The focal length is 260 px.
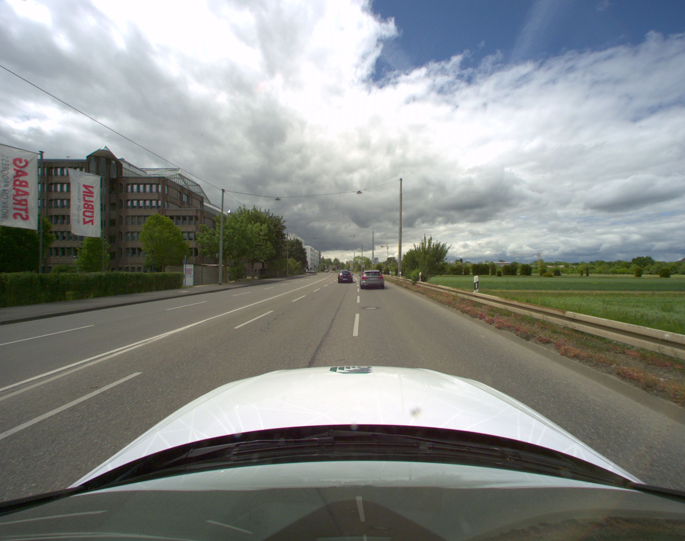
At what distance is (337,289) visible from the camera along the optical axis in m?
19.9

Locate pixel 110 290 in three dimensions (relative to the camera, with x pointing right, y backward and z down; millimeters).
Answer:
(-14465, -15657, 1288)

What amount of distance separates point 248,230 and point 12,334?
3277cm

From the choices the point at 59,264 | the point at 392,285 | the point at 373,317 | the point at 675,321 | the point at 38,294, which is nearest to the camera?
the point at 373,317

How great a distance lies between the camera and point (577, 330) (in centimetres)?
468

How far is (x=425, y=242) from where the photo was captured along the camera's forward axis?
1748 cm

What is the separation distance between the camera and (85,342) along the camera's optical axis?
5.73m

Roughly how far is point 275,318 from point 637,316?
14804mm

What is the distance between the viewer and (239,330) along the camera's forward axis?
650cm

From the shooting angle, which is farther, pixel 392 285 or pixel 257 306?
pixel 392 285

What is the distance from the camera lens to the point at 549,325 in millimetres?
4968

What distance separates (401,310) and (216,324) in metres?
6.01

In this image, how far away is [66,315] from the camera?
9.78 m

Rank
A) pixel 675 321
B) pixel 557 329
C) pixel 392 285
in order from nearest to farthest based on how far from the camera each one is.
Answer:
pixel 557 329
pixel 675 321
pixel 392 285

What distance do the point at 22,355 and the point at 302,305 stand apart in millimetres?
7494

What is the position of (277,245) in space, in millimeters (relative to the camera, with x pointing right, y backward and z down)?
(-14866, -54509, -4929)

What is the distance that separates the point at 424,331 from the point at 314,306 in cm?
558

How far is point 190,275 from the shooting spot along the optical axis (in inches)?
1098

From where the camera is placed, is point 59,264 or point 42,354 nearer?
point 42,354

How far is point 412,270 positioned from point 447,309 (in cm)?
1170

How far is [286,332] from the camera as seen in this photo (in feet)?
21.0

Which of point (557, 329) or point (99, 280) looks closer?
point (557, 329)

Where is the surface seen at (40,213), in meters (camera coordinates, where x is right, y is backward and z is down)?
(-16.05, -13.42, -2.87)
